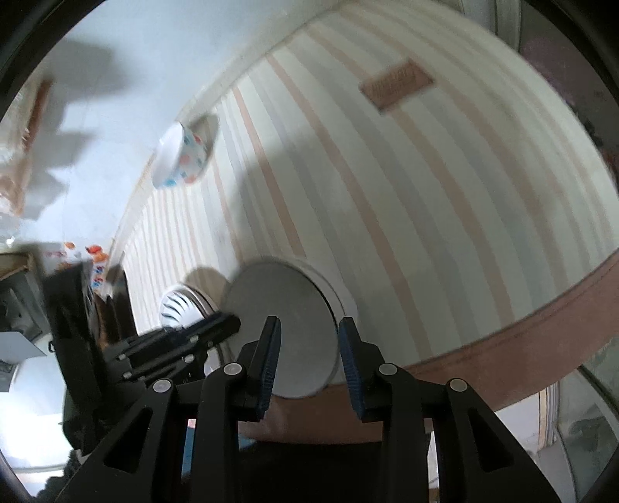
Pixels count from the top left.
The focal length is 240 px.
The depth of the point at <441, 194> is 171 mm.
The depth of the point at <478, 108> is 143 mm.
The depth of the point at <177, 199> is 387 mm.
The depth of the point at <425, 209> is 178 mm.
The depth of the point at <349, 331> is 100 mm.
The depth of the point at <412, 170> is 182 mm.
